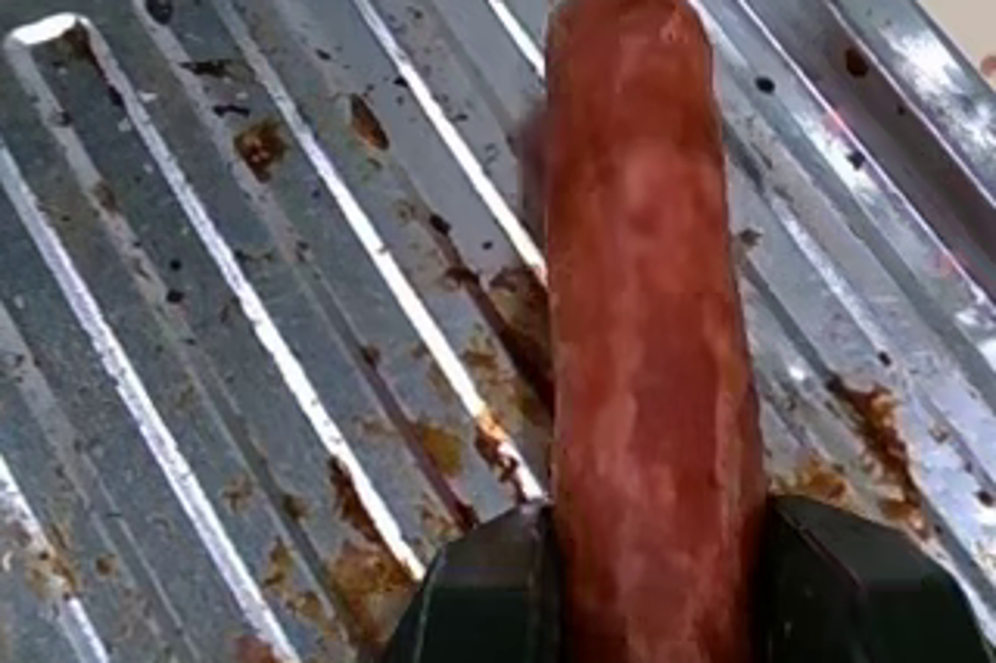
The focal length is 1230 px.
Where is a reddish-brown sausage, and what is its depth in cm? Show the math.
Pixel: (645, 412)
Edges: (555, 539), (760, 534)
Apparent size = sqrt((760 - 555)^2 + (539 - 534)^2) = 205 px
Physical size ≈ 1.6 cm
Distance from the camera = focal length * physical size / apparent size = 1230 * 1.6 / 205 = 9.6 cm
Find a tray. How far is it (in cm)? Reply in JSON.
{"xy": [4, 477], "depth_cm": 10.9}
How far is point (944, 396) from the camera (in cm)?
13.5
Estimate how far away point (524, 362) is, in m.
0.12
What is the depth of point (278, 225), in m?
0.12
